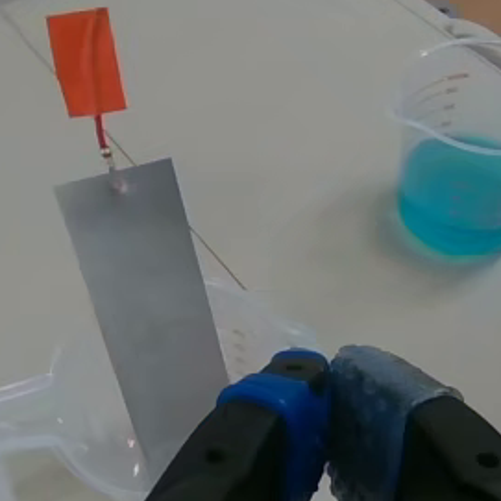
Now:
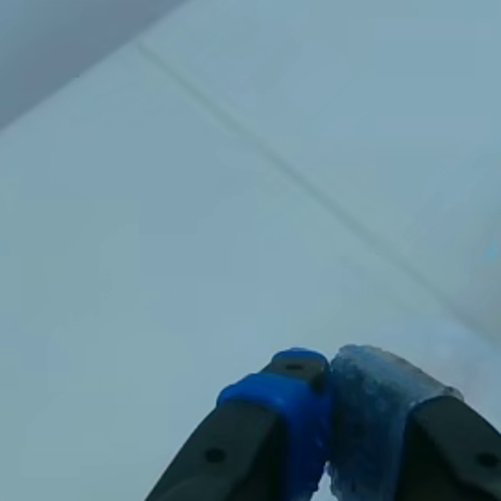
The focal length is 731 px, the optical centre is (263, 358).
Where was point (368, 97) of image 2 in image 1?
[210, 104]
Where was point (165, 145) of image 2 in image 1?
[9, 111]
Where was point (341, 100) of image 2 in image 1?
[185, 102]
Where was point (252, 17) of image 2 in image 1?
[117, 14]
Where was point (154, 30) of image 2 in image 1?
[20, 6]
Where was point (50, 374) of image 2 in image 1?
out of view
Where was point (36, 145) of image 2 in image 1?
out of view
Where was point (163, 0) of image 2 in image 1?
out of view
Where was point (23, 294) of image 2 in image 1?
out of view
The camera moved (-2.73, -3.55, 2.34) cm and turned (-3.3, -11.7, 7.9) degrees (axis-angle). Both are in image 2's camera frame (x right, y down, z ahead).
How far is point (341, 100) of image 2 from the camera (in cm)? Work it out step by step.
Same point in image 1: (185, 102)
Lens distortion: small
With the camera's turn undone = (185, 102) rotated by (3.3, 11.7, -7.9) degrees = (296, 59)
Shift in x = 296 − 341 = -45 px
Pixels from centre = 296 − 263 = 33 px
Depth = (focal length × move right − pixels from centre × move ahead) ÷ shift = (731 × (-2.73) − 33 × 2.34) ÷ (-45) = (-1995.63 − 77.22) ÷ (-45) = -2072.85 ÷ (-45) = 46.1 cm
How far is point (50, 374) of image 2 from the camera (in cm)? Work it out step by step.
Same point in image 1: out of view, so can't triangulate
Depth by eye ≈ 40.5 cm
